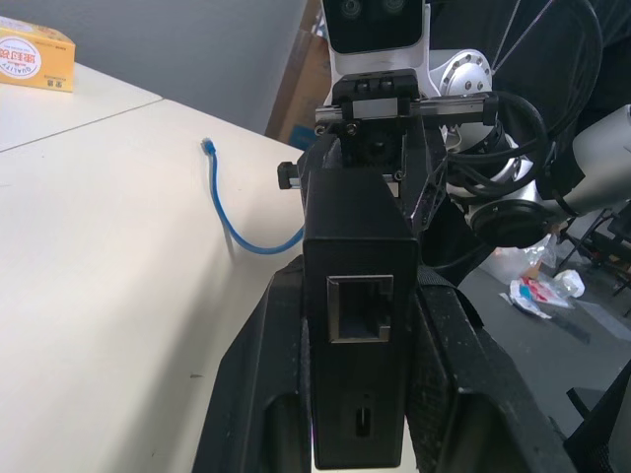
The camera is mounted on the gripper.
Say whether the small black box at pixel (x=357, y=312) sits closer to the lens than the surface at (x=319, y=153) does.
yes
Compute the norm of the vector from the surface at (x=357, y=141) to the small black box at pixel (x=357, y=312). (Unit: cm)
Somewhere around 10.2 centimeters.
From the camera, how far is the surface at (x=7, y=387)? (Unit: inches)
6.6 inches.
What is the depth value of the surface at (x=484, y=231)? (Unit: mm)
About 336 millimeters.
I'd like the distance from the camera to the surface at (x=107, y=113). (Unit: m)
Looks like 0.475 meters.
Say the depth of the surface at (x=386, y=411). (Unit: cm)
7.8 centimeters.
